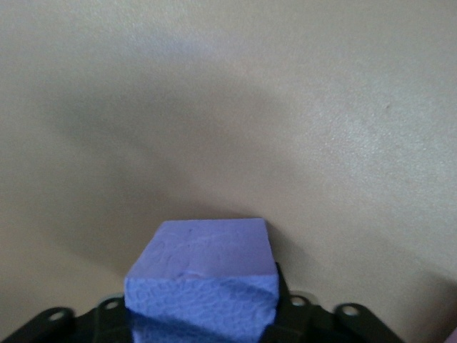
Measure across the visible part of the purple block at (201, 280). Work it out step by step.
True size ≈ 5.8 cm
Edge pixels: (125, 280), (278, 280)
Size in pixels = 278 - 125 = 153 px
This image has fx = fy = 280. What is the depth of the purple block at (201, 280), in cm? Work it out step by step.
Distance from the camera = focal length * true size / size in pixels = 280 * 5.8 / 153 = 10.6 cm
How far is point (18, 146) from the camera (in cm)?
16.6
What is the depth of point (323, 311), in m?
0.114
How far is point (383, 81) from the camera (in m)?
0.137
